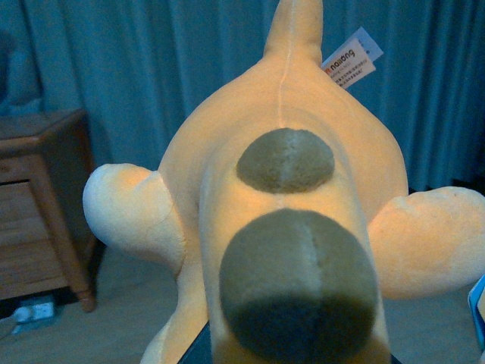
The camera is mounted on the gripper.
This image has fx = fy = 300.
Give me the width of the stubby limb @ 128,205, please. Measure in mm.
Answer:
Maybe 37 millimetres.
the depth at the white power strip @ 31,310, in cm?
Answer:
Depth: 82.1 centimetres.
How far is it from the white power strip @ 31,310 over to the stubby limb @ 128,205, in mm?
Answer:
roughly 942 millimetres
